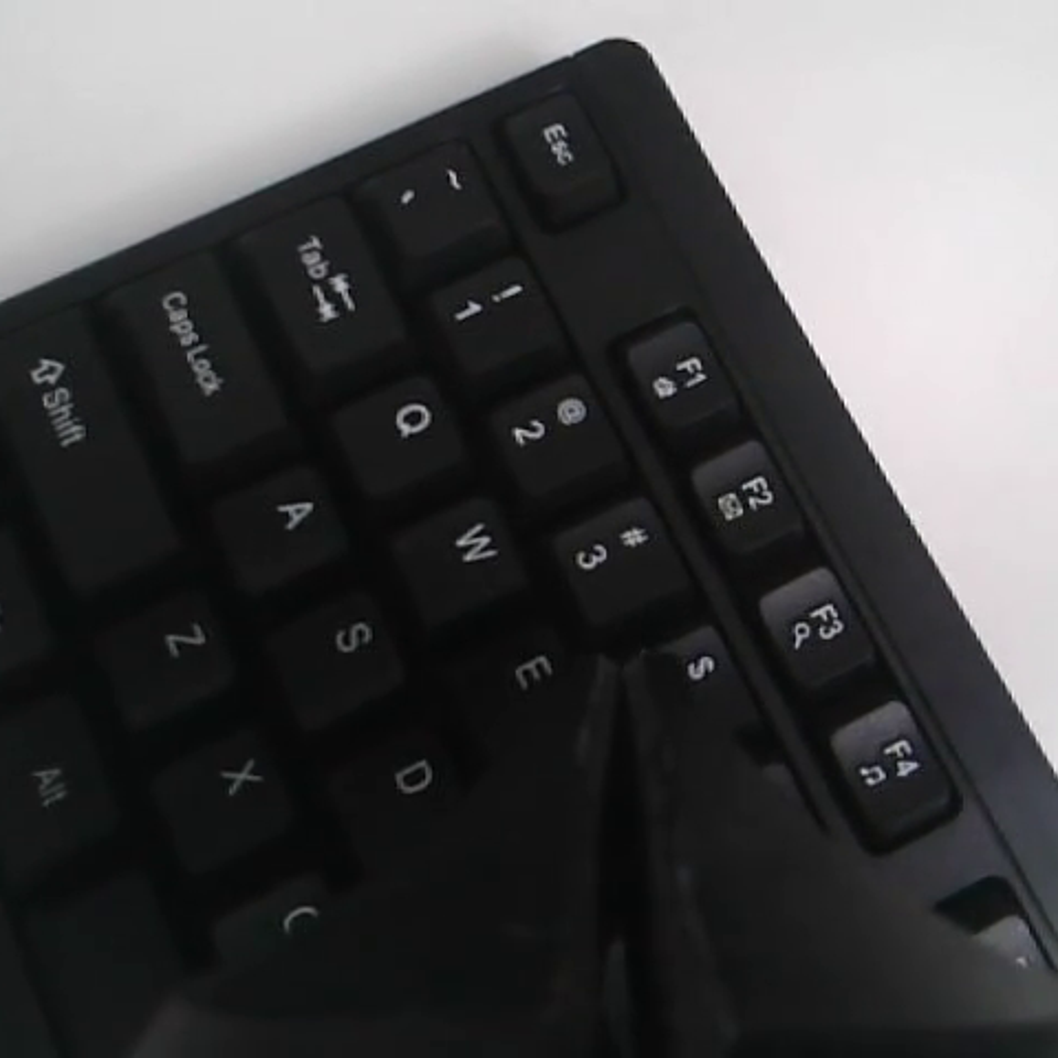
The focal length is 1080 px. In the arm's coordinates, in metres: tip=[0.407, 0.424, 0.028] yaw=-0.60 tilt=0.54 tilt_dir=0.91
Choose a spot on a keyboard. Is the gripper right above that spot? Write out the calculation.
Keyboard: at (285, 490)
Where the gripper would land: (609, 776)
Gap right in the picture ≈ -0.043 m
Gap up in the picture ≈ 0.037 m
Picture right, in the arm's axes = (cos(yaw), sin(yaw)) = (cos(-0.60), sin(-0.60)) = (0.825, -0.565)
Picture up, in the arm's axes = (-sin(yaw), cos(yaw)) = (0.565, 0.825)
Move = gap right × picture right + gap up × picture up = -0.043 × (0.825, -0.565) + 0.037 × (0.565, 0.825) = (-0.015, 0.055) m
Goal = tip + move = (0.407, 0.424) + (-0.015, 0.055) = (0.392, 0.479) m
Distance to move = √((-0.015)² + 0.055²) = 0.057 m
Lined up (within 0.02 m)? 0.057 ≥ 0.02, so no
